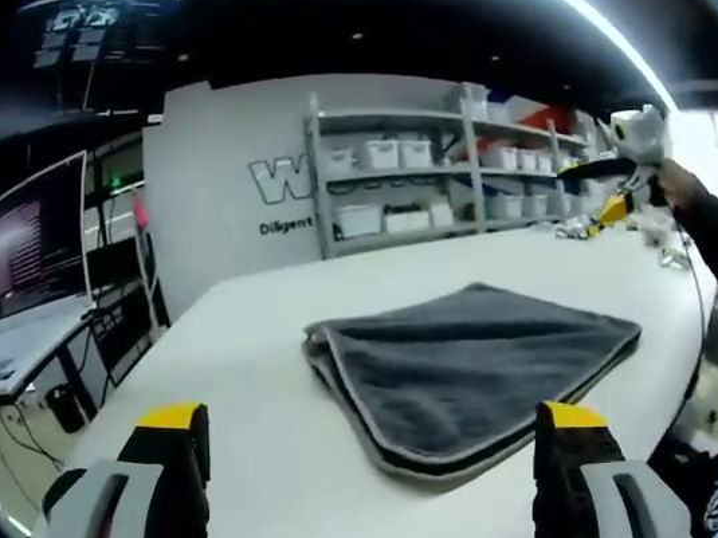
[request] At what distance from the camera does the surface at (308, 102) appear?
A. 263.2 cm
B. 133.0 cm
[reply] A
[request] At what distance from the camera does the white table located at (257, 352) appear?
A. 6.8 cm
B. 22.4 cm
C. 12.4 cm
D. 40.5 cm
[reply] D
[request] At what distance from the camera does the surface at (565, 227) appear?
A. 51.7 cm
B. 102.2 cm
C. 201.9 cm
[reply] B
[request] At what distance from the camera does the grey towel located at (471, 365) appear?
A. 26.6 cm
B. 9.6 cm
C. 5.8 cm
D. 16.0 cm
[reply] A
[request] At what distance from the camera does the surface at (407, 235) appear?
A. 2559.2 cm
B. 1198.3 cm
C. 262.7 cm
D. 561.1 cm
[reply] C
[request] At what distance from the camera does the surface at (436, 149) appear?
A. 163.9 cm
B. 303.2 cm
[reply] B
